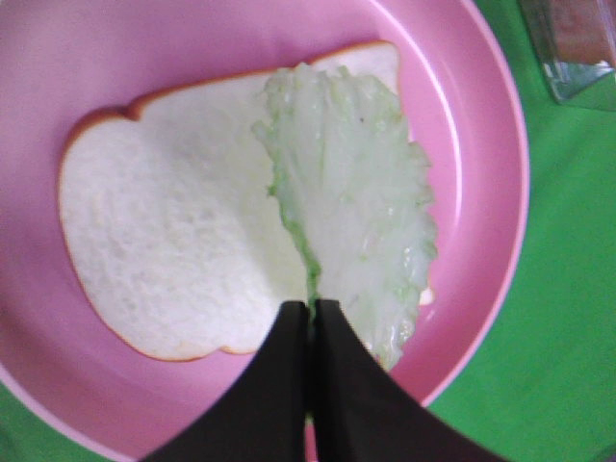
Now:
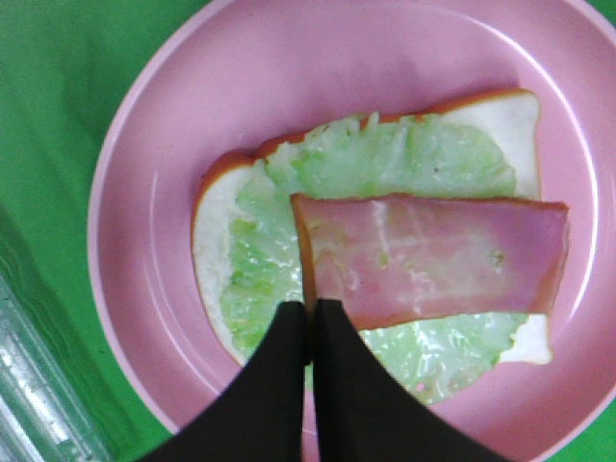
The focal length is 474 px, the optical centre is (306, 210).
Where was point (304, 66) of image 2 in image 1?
[170, 17]
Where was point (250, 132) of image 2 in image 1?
[117, 89]
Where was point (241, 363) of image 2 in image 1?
[128, 339]
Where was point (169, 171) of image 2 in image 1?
[24, 133]
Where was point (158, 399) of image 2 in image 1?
[31, 390]
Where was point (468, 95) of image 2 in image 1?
[335, 48]
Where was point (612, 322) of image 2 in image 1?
[479, 255]
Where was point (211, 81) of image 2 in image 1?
[65, 30]
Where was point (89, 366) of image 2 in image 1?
out of view
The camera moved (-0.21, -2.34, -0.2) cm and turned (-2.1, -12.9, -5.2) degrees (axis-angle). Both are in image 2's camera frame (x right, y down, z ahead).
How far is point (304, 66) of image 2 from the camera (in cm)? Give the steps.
In image 1: (170, 17)
Lens distortion: small
Corrected for the turn = (170, 17) rotated by (2.1, 12.9, 5.2) degrees = (297, -3)
Shift in y = -3 - 66 = -69 px
Pixels from centre = -3 - 210 = -213 px
Depth = (focal length * move down - pixels from centre * move ahead) / shift = (474 * (-2.34) - (-213) * (-0.2)) / (-69) = (-1109.16 - 42.6) / (-69) = -1151.76 / (-69) = 16.7 cm
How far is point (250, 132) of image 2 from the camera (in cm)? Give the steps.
In image 1: (117, 89)
Lens distortion: small
Corrected for the turn = (117, 89) rotated by (2.1, 12.9, 5.2) degrees = (243, 67)
Shift in y = 67 - 132 = -65 px
Pixels from centre = 67 - 210 = -143 px
Depth = (focal length * move down - pixels from centre * move ahead) / shift = (474 * (-2.34) - (-143) * (-0.2)) / (-65) = (-1109.16 - 28.6) / (-65) = -1137.76 / (-65) = 17.5 cm
